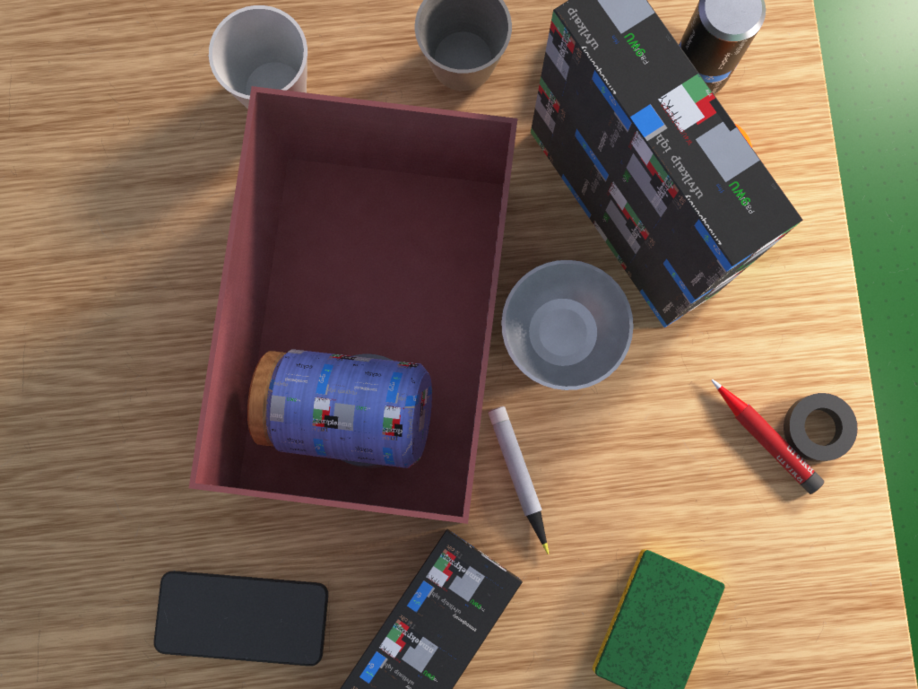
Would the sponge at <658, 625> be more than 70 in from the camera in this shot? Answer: no
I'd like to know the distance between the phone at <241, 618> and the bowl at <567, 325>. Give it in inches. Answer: 14.6 in
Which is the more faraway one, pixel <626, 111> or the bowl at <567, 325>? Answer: the bowl at <567, 325>
